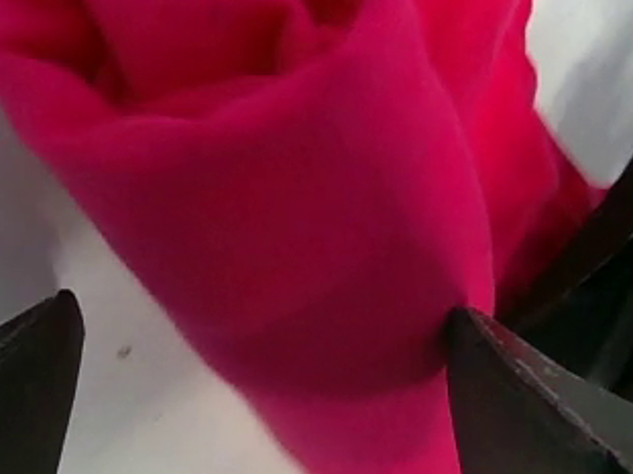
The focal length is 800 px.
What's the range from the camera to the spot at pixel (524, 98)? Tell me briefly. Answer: About 218 millimetres.
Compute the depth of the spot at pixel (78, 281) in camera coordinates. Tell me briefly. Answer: Depth: 161 millimetres.
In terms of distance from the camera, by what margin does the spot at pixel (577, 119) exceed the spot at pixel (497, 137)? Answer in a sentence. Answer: The spot at pixel (577, 119) is farther by 55 millimetres.
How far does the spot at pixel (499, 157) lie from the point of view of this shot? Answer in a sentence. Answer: It's 218 millimetres away.
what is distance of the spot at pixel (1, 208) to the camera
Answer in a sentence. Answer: The spot at pixel (1, 208) sits about 143 millimetres away.
